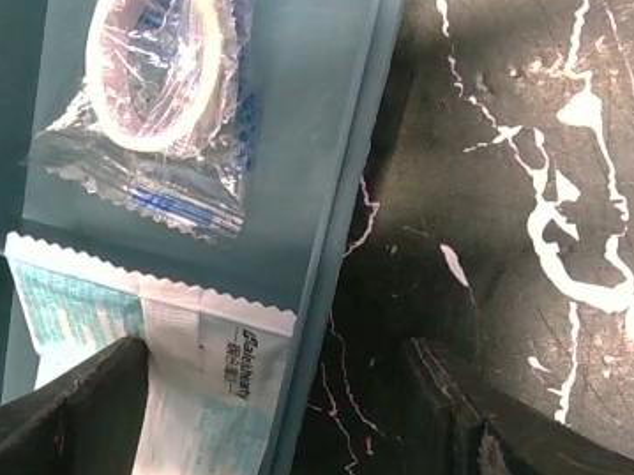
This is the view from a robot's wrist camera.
In this image, the depth of the point at (x=2, y=315) is roughly 16.3 centimetres.
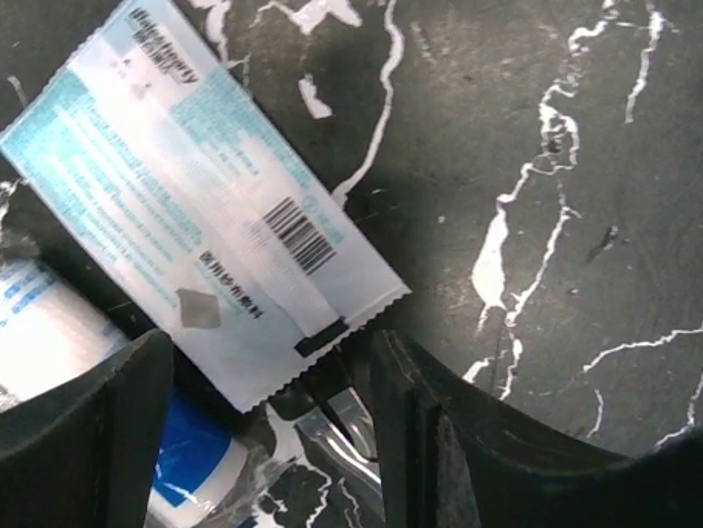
In this image, the depth of the point at (x=482, y=463) is roughly 6.7 centimetres.
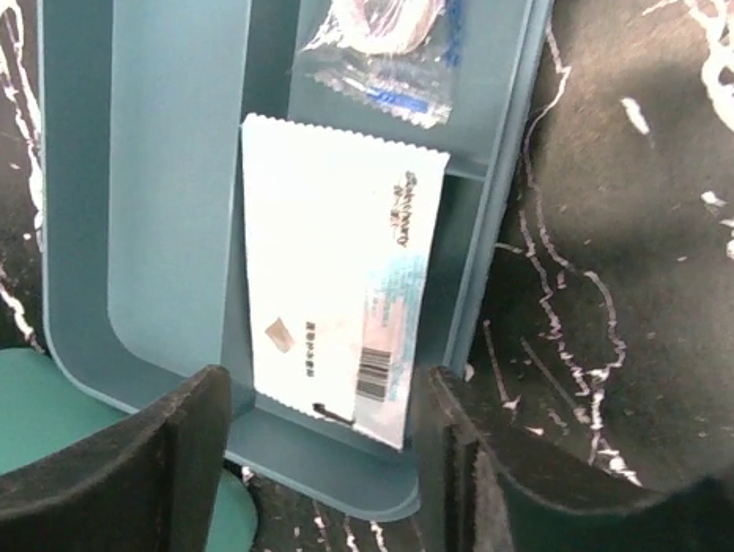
In this image, the depth of the point at (x=192, y=352) is roughly 23.5 centimetres.
